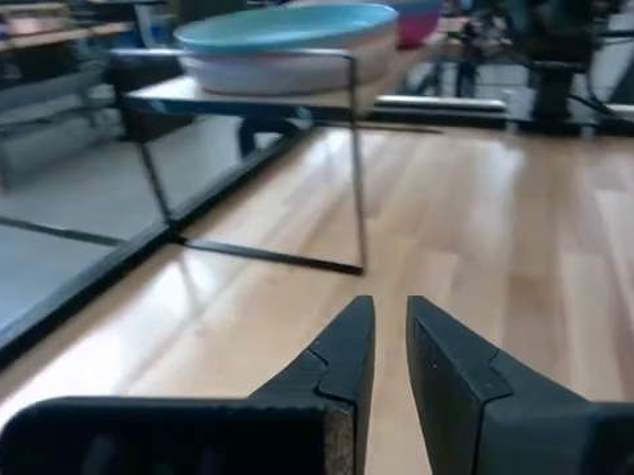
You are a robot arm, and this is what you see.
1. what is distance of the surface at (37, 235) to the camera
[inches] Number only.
95.5
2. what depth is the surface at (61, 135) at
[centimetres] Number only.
360.6
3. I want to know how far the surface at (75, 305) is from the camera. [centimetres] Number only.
36.1
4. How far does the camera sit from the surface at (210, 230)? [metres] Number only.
0.465
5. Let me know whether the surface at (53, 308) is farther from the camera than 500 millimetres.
no
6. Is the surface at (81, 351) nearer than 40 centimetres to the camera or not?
yes
